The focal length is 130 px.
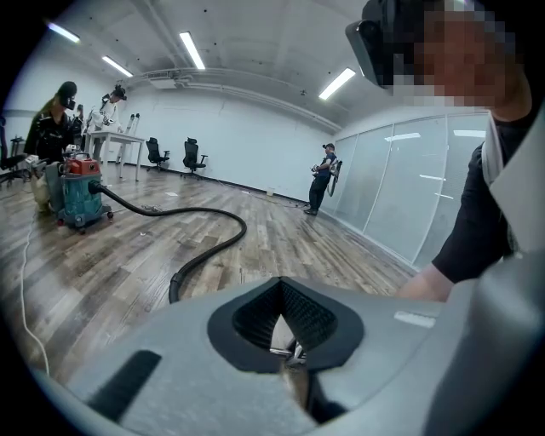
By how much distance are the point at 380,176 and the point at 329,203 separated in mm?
1658

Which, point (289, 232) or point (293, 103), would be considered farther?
point (293, 103)

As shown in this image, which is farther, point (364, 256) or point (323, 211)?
point (323, 211)

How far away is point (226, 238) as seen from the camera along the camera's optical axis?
0.899m

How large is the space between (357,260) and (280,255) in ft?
2.711

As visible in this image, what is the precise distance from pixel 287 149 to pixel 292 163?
482 millimetres

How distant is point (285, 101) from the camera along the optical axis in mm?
2871

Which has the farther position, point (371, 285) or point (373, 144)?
point (373, 144)

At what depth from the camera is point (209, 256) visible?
2.126 feet

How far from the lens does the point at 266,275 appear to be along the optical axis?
0.663m

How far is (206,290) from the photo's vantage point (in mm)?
453

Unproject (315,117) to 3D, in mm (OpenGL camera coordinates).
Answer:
(1140, 2976, -3193)

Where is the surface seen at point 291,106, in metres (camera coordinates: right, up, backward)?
(0.407, 3.102, -2.969)

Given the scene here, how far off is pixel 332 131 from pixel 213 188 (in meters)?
4.212

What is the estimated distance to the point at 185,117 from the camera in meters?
2.871

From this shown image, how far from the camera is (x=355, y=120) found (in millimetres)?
2795

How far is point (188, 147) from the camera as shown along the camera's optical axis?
2.880 meters

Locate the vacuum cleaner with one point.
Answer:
(81,183)
